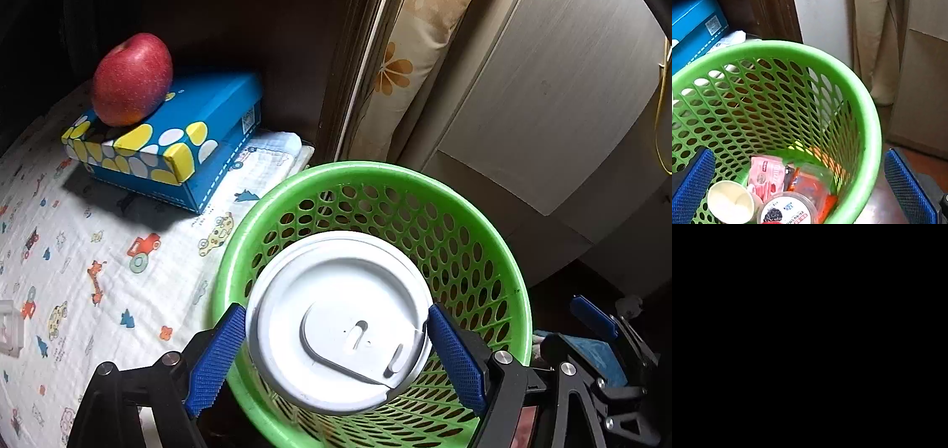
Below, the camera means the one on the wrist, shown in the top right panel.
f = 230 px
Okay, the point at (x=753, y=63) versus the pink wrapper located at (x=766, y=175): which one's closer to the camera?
the point at (x=753, y=63)
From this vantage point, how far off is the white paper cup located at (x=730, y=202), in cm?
31.8 cm
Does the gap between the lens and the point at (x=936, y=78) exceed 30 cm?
yes
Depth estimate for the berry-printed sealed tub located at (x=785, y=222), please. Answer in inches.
12.6 in
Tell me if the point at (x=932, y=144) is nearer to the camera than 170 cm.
yes
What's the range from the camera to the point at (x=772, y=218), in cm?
32.2 cm
